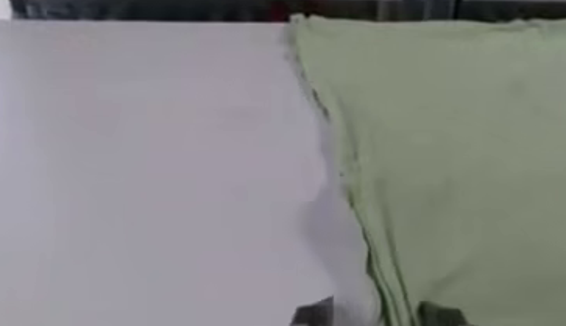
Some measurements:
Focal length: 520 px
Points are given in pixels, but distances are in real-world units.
[request] What is the Euclidean distance between the point at (x=454, y=8) and the point at (x=446, y=198)?
[reply] 81.2 centimeters
[request] Is the point at (x=295, y=244) in front of the point at (x=25, y=94), as seen from the camera? Answer yes or no.
[reply] yes
[request] Determine the distance from the point at (x=340, y=142) to the point at (x=25, y=94).
[reply] 26.0 centimeters
[request] Is the separation between the point at (x=340, y=142) and the camera under 20 centimeters? Answer yes or no.
[reply] no
[request] What is the direct line distance between the point at (x=289, y=156) and the point at (x=354, y=269)?
[reply] 11.9 centimeters
[request] Does the point at (x=446, y=198) sit beyond the 62 centimeters mark from the camera? Answer yes or no.
[reply] no
[request] Where along the depth axis is the point at (x=354, y=269), counting from the camera?
[reply] 26.8 centimeters
[request] Okay, the point at (x=454, y=8) versus the point at (x=289, y=156): which one's closer to the camera?
[reply] the point at (x=289, y=156)
